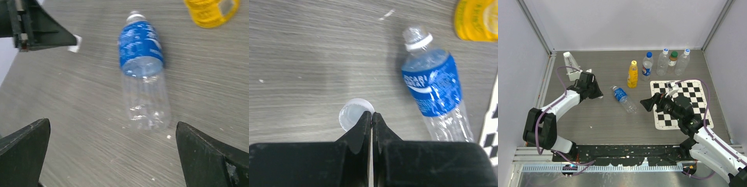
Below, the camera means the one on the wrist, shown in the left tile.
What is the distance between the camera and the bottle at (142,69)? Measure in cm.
31.5 centimeters
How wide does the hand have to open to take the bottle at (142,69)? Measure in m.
0.061 meters
